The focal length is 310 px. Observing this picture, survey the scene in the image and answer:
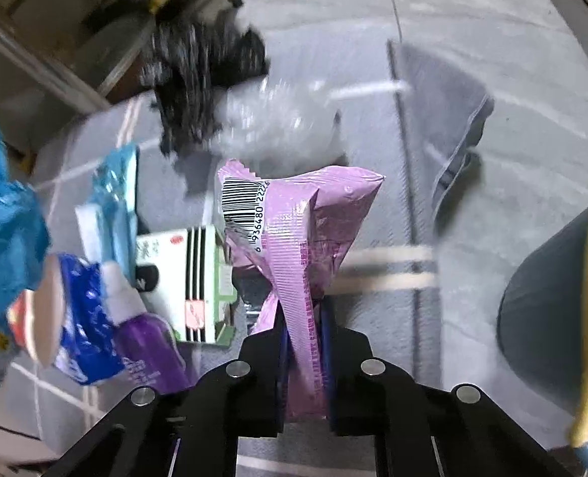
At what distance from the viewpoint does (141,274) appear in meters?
0.194

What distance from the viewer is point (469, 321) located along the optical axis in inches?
13.33

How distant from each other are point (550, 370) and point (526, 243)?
22.9 cm

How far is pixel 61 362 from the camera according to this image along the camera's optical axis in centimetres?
17.9

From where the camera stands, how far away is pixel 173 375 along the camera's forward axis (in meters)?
0.156

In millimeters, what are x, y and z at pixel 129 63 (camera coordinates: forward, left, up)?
(356, 245, 256)

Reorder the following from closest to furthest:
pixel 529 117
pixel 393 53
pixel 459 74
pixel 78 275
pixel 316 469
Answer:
pixel 316 469, pixel 78 275, pixel 393 53, pixel 459 74, pixel 529 117

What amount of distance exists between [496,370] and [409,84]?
351 millimetres

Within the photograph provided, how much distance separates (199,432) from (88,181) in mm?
316

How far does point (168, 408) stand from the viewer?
2.70 inches

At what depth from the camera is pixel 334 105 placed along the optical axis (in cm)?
19.8

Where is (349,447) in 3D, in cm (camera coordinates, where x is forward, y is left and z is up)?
(14.2, -2.9, -11.6)

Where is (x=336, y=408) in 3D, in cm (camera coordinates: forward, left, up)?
(6.8, -1.0, -4.2)

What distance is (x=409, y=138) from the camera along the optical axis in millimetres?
178

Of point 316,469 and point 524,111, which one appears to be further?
point 524,111

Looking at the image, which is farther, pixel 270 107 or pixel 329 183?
pixel 270 107

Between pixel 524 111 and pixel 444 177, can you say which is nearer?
pixel 444 177

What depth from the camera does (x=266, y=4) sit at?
0.637 meters

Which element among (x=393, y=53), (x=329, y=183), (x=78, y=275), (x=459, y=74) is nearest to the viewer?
(x=329, y=183)

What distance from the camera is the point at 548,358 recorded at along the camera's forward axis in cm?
16.5

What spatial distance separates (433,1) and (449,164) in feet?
1.766

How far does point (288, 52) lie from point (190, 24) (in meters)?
0.102

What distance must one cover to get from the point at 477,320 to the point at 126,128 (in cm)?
46.8
